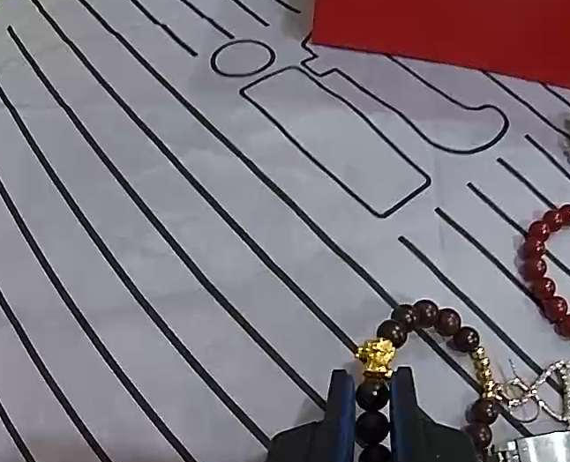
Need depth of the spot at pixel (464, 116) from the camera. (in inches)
7.9 inches.
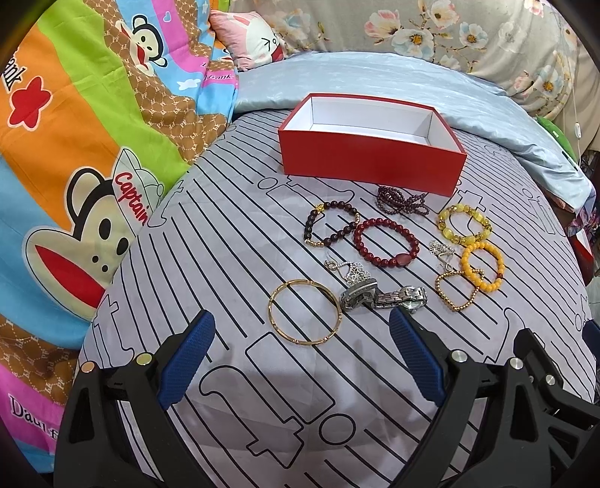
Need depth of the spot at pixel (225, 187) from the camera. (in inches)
11.5 inches.
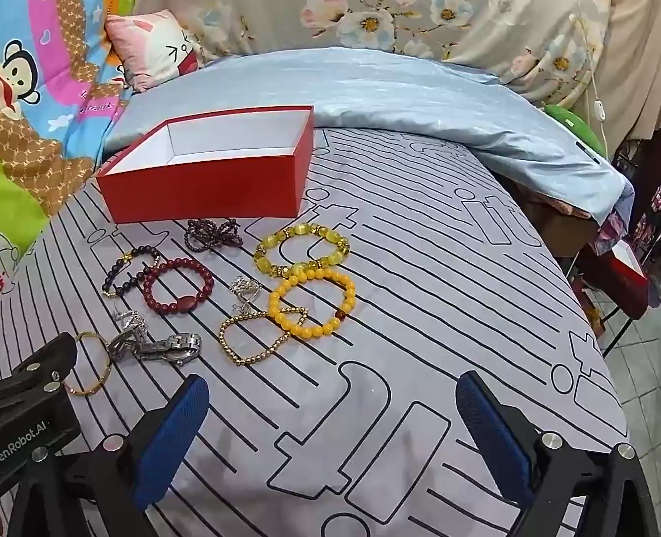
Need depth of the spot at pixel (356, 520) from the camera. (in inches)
4.7 inches.
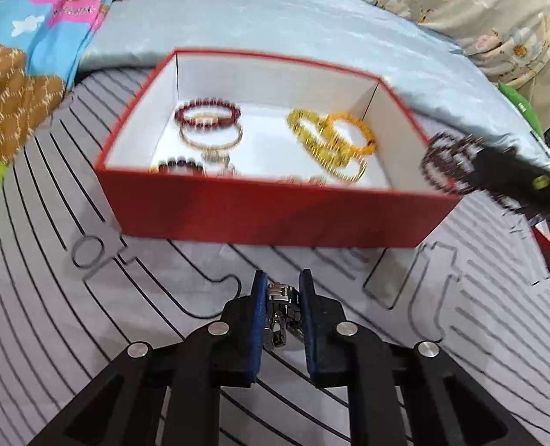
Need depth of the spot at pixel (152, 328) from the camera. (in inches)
5.4 inches.
